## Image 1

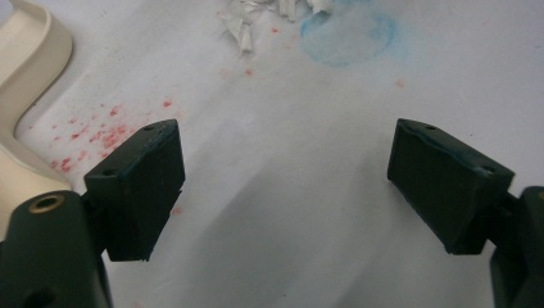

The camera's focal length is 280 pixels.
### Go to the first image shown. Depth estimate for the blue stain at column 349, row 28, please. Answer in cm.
Roughly 13.8 centimetres.

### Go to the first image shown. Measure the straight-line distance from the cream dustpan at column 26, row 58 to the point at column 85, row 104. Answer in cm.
They're about 3.9 centimetres apart.

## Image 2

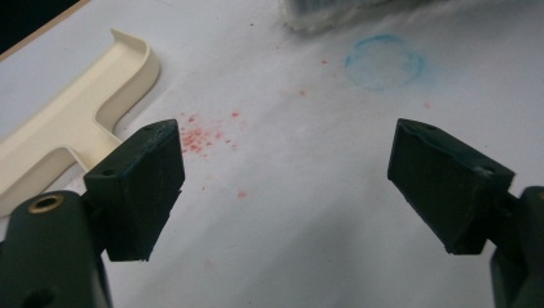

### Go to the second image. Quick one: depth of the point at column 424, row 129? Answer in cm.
It's roughly 8.6 centimetres from the lens.

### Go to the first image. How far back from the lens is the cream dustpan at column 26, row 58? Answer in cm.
That's 15.4 centimetres.

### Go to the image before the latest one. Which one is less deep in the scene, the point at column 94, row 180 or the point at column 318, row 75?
The point at column 94, row 180 is nearer the lens.

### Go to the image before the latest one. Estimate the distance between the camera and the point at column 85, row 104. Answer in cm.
The camera is 15.9 centimetres from the point at column 85, row 104.

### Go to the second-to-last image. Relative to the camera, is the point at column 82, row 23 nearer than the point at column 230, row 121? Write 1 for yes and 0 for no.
0

